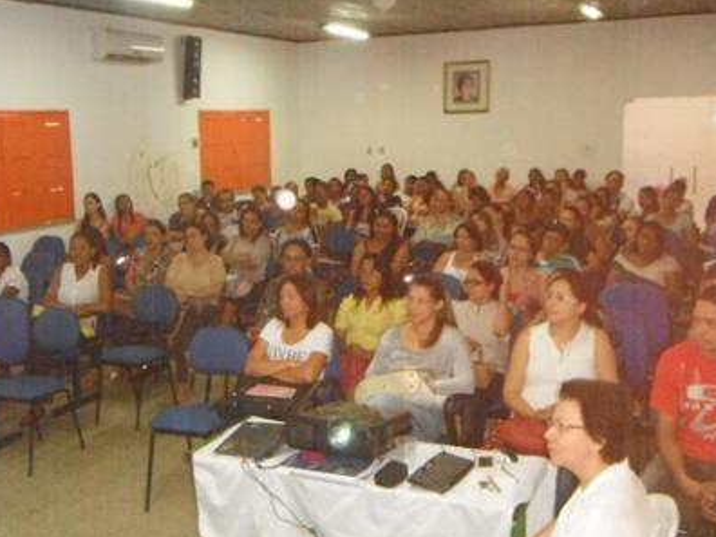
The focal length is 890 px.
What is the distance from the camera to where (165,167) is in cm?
1113

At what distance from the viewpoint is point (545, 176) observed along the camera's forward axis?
1282 cm

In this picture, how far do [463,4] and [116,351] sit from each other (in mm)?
6087

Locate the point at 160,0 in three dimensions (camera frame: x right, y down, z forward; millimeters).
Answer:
(-1952, -2636, 8763)

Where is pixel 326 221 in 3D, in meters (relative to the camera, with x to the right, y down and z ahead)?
(-0.37, -0.55, 10.42)

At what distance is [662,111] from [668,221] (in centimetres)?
417

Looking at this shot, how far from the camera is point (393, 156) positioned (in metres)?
13.9

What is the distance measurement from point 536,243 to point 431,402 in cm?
310

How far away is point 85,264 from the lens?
6952 mm

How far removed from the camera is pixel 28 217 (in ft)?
29.7

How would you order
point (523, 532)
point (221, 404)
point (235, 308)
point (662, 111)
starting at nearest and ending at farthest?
point (523, 532), point (221, 404), point (235, 308), point (662, 111)

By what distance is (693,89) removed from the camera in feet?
38.8

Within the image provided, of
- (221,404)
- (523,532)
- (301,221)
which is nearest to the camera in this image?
(523,532)

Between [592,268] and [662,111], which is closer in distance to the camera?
[592,268]

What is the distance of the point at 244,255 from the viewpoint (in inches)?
313

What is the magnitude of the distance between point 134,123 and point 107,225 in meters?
1.64

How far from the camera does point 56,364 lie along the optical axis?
605 centimetres

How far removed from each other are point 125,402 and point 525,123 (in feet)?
26.7

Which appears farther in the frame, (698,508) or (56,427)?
(56,427)

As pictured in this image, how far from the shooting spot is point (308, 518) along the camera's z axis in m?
3.34

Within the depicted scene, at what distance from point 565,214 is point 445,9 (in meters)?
3.65

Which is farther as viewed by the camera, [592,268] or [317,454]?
[592,268]

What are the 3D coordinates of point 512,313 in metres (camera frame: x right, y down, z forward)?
(0.94, 0.28, 5.47)
